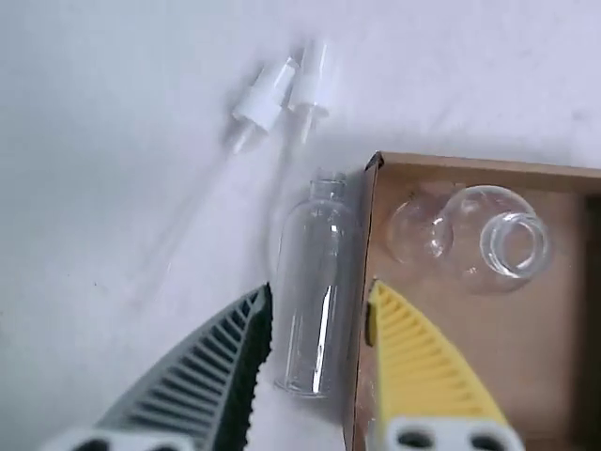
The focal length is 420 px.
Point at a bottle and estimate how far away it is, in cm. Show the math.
Pixel: (315, 274)
Endpoints: (308, 397), (322, 171)
Size in the image = √((322 - 308)² + (397 - 171)²) = 226 px
Physical size ≈ 13.4 cm
Distance from the camera = focal length × physical size / size in the image = 420 × 13.4 / 226 = 24.9 cm
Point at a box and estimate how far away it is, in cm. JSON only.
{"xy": [535, 354], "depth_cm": 25.5}
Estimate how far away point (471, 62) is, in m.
0.265
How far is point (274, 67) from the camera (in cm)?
25.6
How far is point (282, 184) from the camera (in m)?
0.254
